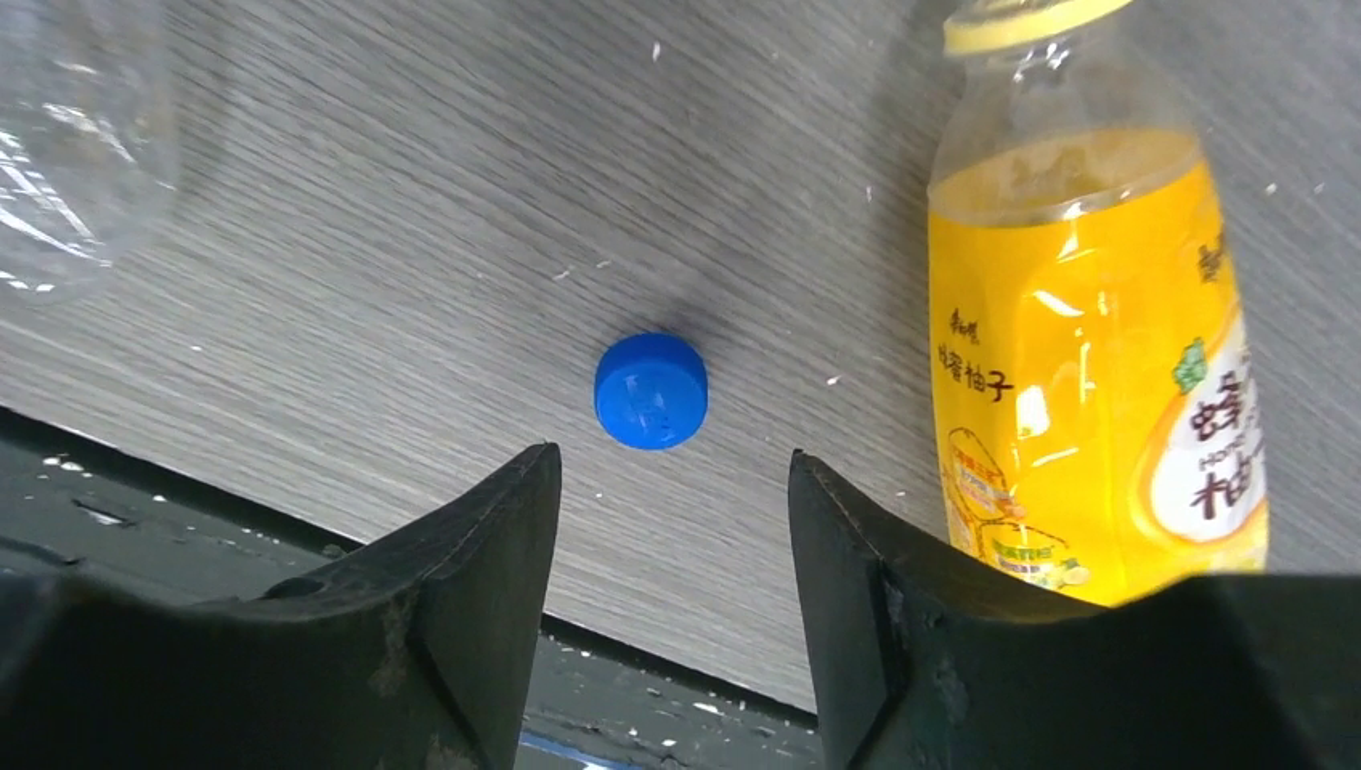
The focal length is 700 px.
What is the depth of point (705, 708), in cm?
27.3
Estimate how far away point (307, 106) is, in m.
0.15
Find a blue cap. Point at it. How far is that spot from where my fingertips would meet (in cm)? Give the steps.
Where the fingertips would meet: pixel (669, 465), depth ~ 14.9 cm
Blue cap: pixel (649, 372), depth ~ 17.3 cm
Forward = object depth - fingertip depth = 17.3 - 14.9 = 2.4 cm
Right of the fingertips ~ -0.6 cm
Down from the fingertips ~ -2.0 cm
Straight-line distance = sqrt(forward**2 + right**2 + down**2) = sqrt(2.4**2 + (-0.6)**2 + (-2.0)**2) = 3.2 cm
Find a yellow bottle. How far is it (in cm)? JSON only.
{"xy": [1098, 425], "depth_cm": 13.5}
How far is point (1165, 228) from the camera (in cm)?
11.9
